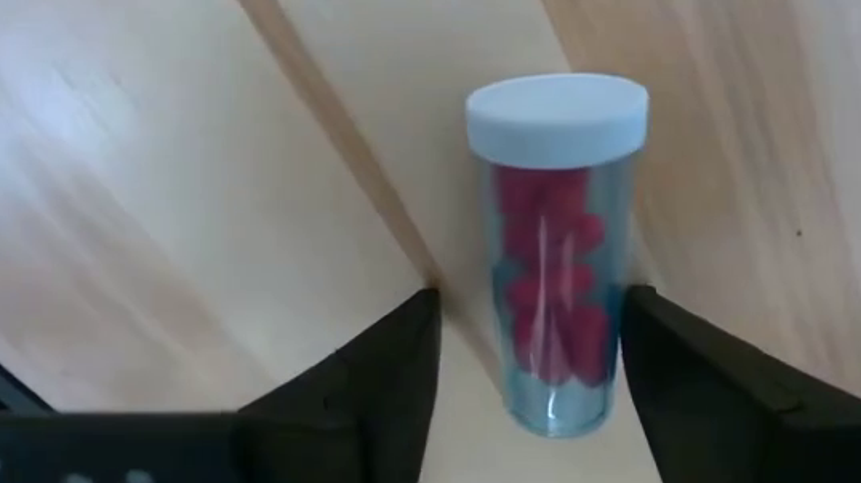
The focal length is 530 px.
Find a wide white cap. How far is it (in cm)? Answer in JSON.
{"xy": [560, 120], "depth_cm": 7.3}
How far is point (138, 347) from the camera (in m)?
0.114
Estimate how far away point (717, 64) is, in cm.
8.6
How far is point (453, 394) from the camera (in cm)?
12.0
